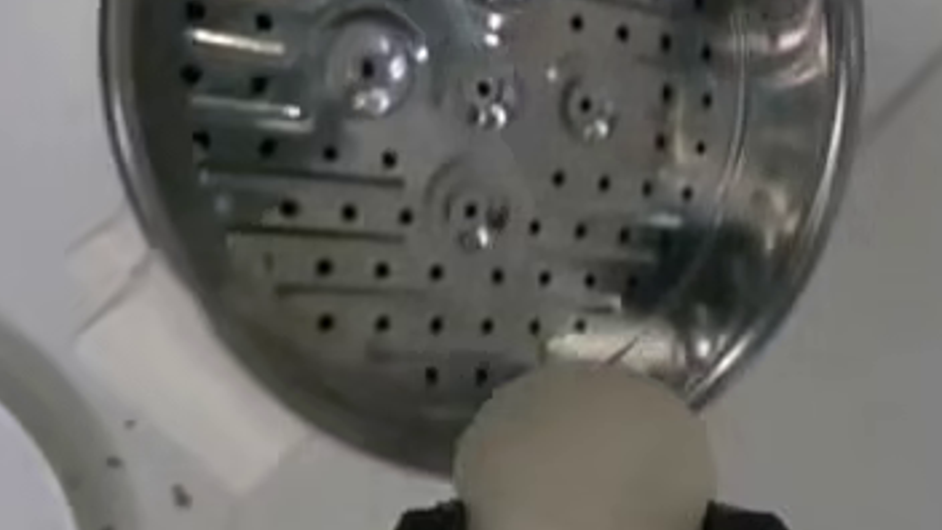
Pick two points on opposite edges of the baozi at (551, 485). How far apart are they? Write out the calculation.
Actual size: about 7.0 cm
Opposite edges: (456, 485), (715, 485)
Size in the image = 715 - 456 = 259 px
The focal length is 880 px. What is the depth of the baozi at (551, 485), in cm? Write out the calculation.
Distance = focal length * actual size / size in the image = 880 * 7.0 / 259 = 23.8 cm
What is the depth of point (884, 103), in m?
0.68
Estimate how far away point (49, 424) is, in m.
0.45
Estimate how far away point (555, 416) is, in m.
0.24
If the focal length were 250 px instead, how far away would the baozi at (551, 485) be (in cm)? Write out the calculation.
Distance = focal length * actual size / size in the image = 250 * 7.0 / 259 = 6.8 cm
